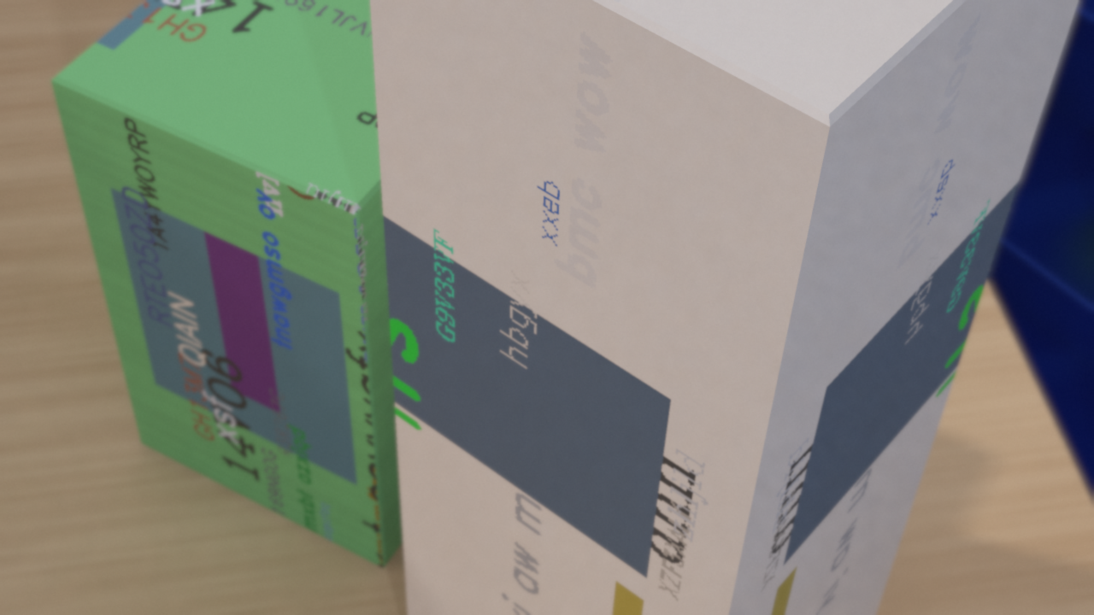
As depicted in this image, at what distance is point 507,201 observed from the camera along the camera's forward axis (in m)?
0.232

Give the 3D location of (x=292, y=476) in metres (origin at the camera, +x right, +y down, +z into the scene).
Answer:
(-0.054, 0.036, 0.361)

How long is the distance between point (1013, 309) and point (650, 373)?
149.8 centimetres

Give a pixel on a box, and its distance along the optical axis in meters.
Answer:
(247, 249), 0.311 meters

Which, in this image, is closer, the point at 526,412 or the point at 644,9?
the point at 644,9

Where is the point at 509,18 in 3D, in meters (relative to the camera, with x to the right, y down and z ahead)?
(-0.005, -0.036, 0.209)

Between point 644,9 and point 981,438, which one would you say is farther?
point 981,438

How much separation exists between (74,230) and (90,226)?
104mm

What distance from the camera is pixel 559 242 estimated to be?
0.230 metres

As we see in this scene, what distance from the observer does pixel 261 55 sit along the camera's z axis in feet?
1.023

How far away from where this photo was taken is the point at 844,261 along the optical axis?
0.213 meters

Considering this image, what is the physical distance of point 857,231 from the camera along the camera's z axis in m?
0.211

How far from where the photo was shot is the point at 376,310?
1.017 ft

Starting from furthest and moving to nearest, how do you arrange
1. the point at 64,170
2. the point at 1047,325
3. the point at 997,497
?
the point at 1047,325, the point at 64,170, the point at 997,497

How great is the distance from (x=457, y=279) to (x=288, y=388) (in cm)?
9.4

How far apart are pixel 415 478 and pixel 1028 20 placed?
136 mm

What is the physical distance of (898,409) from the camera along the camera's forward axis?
28.0 centimetres

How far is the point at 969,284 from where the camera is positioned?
274 millimetres
